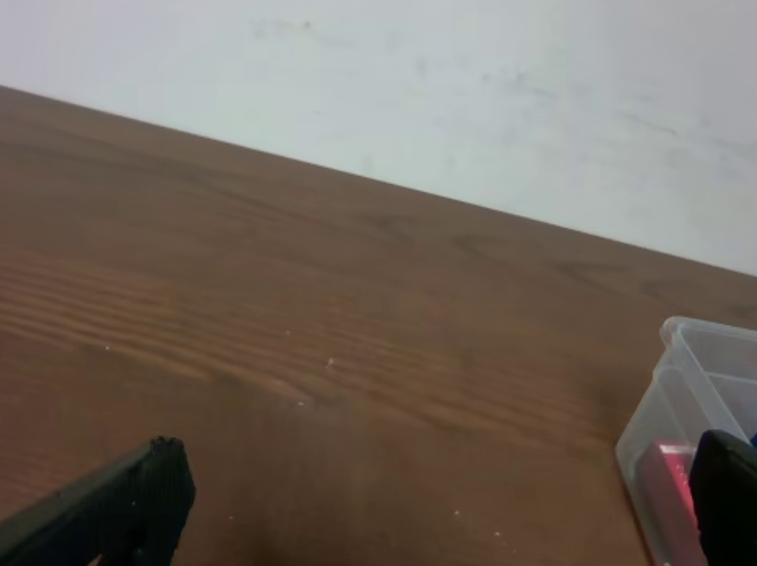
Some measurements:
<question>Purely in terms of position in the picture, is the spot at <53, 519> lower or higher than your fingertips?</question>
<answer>Lower.</answer>
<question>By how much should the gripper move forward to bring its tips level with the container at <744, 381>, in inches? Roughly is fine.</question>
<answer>~8 in.</answer>
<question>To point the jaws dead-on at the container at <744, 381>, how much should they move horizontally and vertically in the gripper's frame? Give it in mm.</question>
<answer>Right by 196 mm, down by 131 mm.</answer>
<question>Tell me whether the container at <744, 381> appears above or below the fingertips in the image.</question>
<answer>Above.</answer>
